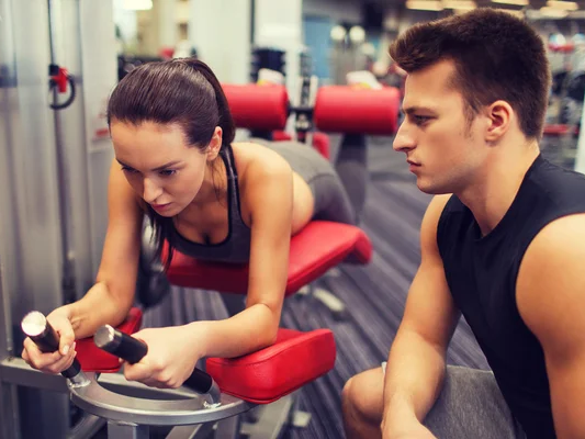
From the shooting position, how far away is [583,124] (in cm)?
468

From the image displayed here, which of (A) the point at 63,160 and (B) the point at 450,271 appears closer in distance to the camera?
(B) the point at 450,271

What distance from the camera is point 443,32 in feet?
3.08

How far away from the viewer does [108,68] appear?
1792mm

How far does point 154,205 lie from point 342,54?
363 inches

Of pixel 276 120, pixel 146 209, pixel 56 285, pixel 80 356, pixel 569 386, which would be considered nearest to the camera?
pixel 569 386

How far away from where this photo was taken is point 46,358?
2.94 feet

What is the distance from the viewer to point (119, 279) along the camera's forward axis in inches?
49.7

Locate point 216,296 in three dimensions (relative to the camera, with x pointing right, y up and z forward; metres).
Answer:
(-0.38, -0.39, 2.80)

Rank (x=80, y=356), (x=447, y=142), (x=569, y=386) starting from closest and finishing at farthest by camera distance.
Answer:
1. (x=569, y=386)
2. (x=447, y=142)
3. (x=80, y=356)

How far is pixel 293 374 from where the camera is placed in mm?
1033

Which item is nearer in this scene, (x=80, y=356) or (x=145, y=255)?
(x=80, y=356)

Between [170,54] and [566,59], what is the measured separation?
567 centimetres

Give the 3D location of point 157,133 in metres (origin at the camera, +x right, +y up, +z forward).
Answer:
(-0.24, 0.16, 1.00)

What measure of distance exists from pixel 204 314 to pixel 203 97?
1.64 metres

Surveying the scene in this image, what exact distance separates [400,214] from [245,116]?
8.28ft

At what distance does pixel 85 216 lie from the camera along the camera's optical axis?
1.74m

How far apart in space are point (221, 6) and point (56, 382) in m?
5.61

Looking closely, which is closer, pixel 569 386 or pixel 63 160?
pixel 569 386

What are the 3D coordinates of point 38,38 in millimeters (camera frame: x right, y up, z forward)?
(-638, 454, 1385)

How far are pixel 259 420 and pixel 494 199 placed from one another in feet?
3.48

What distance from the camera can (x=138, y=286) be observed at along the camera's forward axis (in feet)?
6.32

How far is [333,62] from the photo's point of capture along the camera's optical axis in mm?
9994
